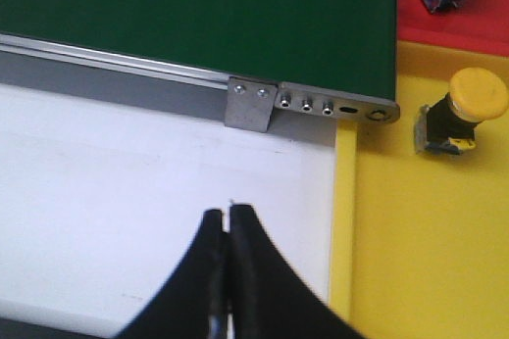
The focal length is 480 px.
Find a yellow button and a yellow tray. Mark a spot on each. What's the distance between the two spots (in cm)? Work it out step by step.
Yellow button: at (479, 94), depth ≈ 31.3 cm
Yellow tray: at (435, 275), depth ≈ 32.9 cm
Difference in the image plane ≈ 12.4 cm
Depth difference = 32.9 − 31.3 = 1.6 cm
Distance = √(difference in the image plane² + depth difference²) = √(12.4² + 1.6²) = 12.5 cm
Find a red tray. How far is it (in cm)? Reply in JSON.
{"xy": [498, 19], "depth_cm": 43.9}
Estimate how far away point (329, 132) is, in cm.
37.9
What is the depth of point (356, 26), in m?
0.34
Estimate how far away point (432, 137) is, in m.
0.35
